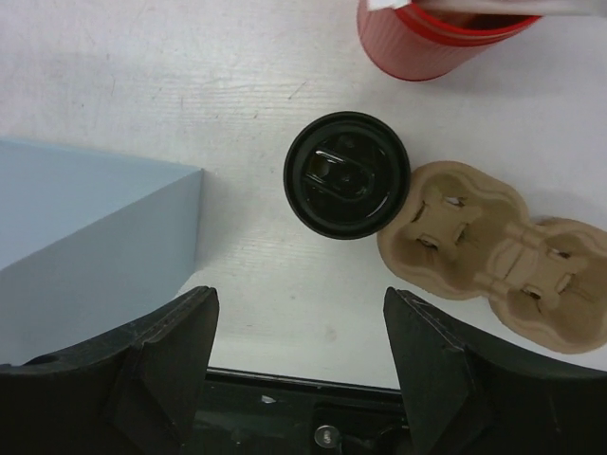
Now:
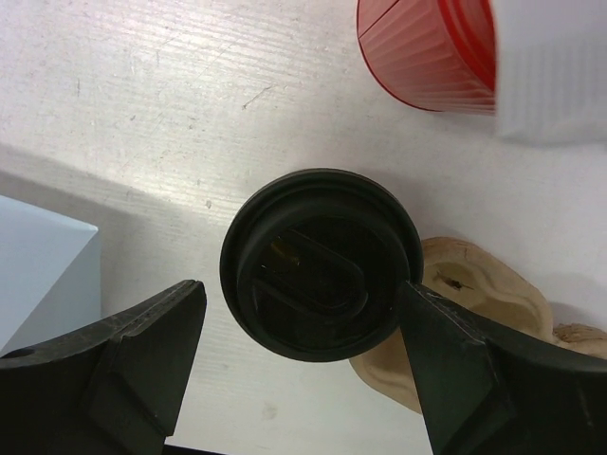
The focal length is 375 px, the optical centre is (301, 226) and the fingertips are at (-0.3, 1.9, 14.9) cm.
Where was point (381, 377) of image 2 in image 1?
[408, 270]
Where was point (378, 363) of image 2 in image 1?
[405, 260]
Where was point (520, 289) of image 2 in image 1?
[497, 186]
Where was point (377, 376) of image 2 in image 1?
[404, 269]
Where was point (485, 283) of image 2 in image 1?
[470, 186]
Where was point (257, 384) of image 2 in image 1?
[318, 310]
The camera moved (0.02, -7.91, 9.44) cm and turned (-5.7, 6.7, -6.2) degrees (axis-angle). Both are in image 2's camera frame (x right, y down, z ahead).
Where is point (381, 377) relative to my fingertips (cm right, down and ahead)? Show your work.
Match in image 1: (408, 270)
Lens distortion: small
With the camera's turn undone = (408, 270) rotated by (5.7, -6.7, 6.2) degrees = (358, 240)
Disparity in y = 240 − 377 = -137 px
Pixels from centre = 240 − 226 = 14 px
Depth = (focal length × move down − pixels from centre × move ahead) / disparity = (375 × (-7.91) − 14 × 9.44) / (-137) = (-2966.25 − 132.16) / (-137) = -3098.41 / (-137) = 22.6 cm
Right of the camera = (x − centre x) × depth / focal length = (381 − 301) × 22.6 / 375 = 4.8 cm
Down from the camera = (y − centre y) × depth / focal length = (377 − 226) × 22.6 / 375 = 9.1 cm
Offset = (right, down, depth) − fingertips = (4.8, 9.1, 22.6) − (-0.3, 1.9, 14.9) = (5.1, 7.2, 7.7) cm
Would the fingertips close on that exact spot? no
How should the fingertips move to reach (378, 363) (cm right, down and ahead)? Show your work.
Match in image 1: (405, 260)
Lens distortion: small
With the camera's turn undone = (405, 260) rotated by (5.7, -6.7, 6.2) degrees = (357, 231)
Disparity in y = 231 − 363 = -132 px
Pixels from centre = 231 − 226 = 5 px
Depth = (focal length × move down − pixels from centre × move ahead) / disparity = (375 × (-7.91) − 5 × 9.44) / (-132) = (-2966.25 − 47.2) / (-132) = -3013.45 / (-132) = 22.8 cm
Right of the camera ≈ 4.8 cm
Down from the camera ≈ 8.5 cm
Offset = (right, down, depth) − fingertips = (4.8, 8.5, 22.8) − (-0.3, 1.9, 14.9) = (5.1, 6.6, 7.9) cm
Would the fingertips close on that exact spot? no
